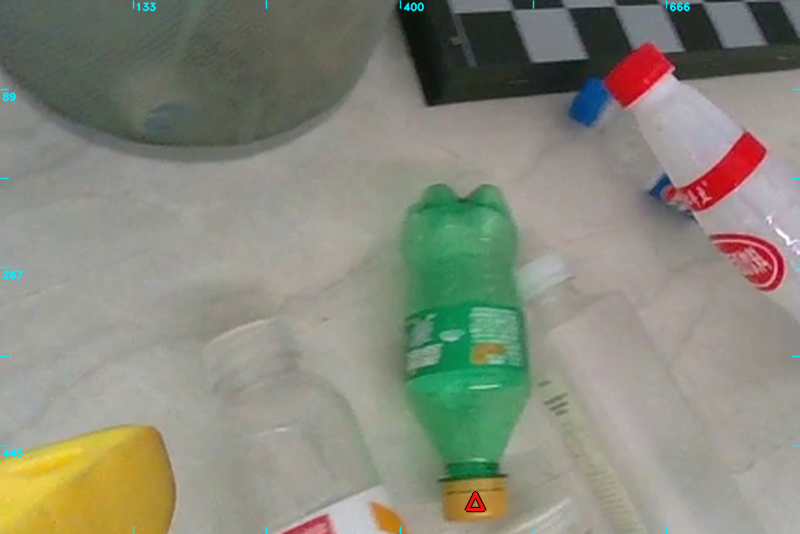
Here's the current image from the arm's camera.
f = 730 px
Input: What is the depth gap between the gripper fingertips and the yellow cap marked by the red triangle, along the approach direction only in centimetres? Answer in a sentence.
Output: To be level with the yellow cap marked by the red triangle, the gripper must still advance 16.1 cm.
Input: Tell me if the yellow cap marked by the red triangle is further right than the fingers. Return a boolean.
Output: False
